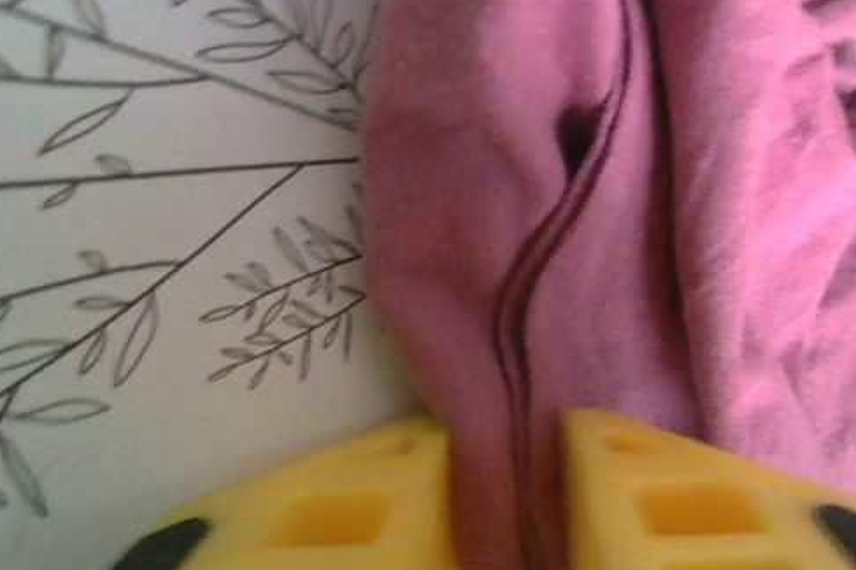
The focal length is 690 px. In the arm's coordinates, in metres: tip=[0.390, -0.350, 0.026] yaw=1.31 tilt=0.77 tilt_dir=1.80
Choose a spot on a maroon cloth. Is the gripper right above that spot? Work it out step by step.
Maroon cloth: at (681, 99)
Where the gripper would land: (512, 438)
Error right in the picture: about 0.022 m
Error up in the picture: about 0.045 m
Picture right, in the arm's axes = (cos(yaw), sin(yaw)) = (cos(1.31), sin(1.31)) = (0.258, 0.966)
Picture up, in the arm's axes = (-sin(yaw), cos(yaw)) = (-0.966, 0.258)
Move = error right * picture right + error up * picture up = 0.022 * (0.258, 0.966) + 0.045 * (-0.966, 0.258) = (-0.038, 0.033) m
New position = tip + move = (0.390, -0.350) + (-0.038, 0.033) = (0.352, -0.317) m
Length of the move = sqrt((-0.038)^2 + 0.033^2) = 0.050 m
Lined up (within 0.02 m)? 0.050 >= 0.02, so no
